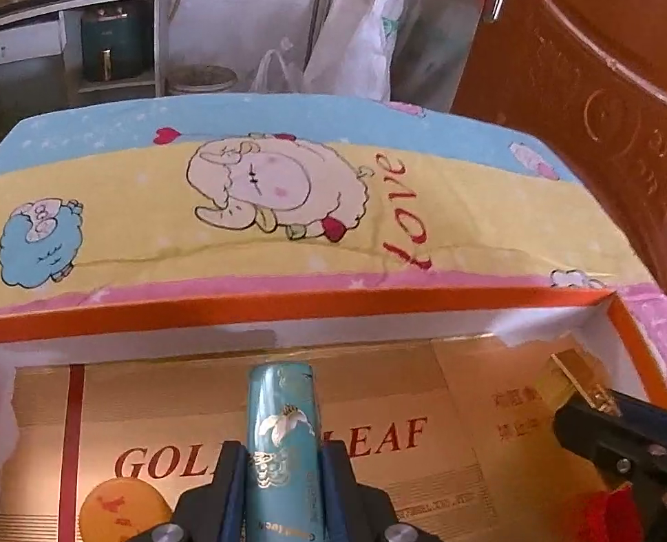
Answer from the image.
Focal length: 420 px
the surface at 471,317 distance from viewpoint	175 millimeters.
camera depth of the surface at 44,486	102 millimeters.
camera depth of the surface at 585,499	136 millimeters.
the surface at 39,484 z distance from camera	102 millimeters.
camera range to the surface at 64,259	178 millimeters.
lens-to-surface at 39,470 distance	105 millimeters.
camera range to the surface at 90,180	225 millimeters.
